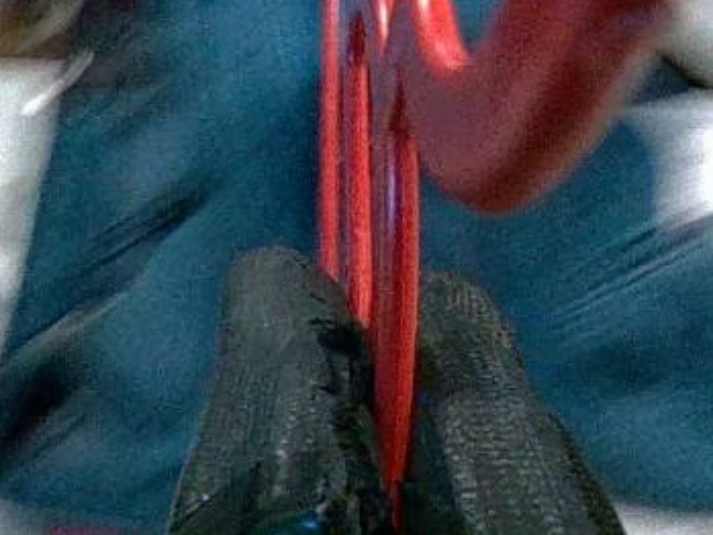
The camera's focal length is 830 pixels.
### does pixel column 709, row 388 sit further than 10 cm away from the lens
yes

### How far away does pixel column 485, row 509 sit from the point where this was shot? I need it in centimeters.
around 5.7 cm

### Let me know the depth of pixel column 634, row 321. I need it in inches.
around 9.5 in

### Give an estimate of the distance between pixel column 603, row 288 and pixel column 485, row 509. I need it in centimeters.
around 19.4 cm

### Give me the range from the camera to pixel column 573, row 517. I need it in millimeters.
around 58 mm

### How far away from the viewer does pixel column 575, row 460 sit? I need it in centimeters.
around 6.4 cm

